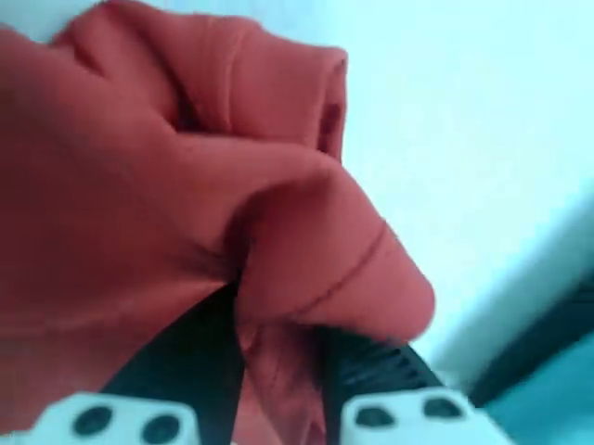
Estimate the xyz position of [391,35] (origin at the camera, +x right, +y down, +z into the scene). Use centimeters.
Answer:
(2.2, -4.8, 10.7)

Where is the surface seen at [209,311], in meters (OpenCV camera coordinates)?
(-0.025, 0.023, 0.108)

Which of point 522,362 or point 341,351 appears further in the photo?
point 522,362

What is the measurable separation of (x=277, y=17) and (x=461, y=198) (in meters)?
0.07

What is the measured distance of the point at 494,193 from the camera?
12.9 centimetres

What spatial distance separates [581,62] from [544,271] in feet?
0.22

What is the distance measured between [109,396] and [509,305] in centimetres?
13.1

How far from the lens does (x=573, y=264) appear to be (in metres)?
0.14

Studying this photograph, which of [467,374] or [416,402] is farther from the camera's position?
[467,374]

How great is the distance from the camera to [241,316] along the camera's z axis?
0.351ft

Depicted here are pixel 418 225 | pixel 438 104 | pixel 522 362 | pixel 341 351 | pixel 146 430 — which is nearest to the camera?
pixel 146 430

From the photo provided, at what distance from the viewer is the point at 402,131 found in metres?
0.12

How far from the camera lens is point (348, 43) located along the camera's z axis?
0.355 feet

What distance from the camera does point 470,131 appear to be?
0.390 feet

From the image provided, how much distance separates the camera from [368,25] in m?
0.11

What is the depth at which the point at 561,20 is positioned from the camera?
10.3 cm
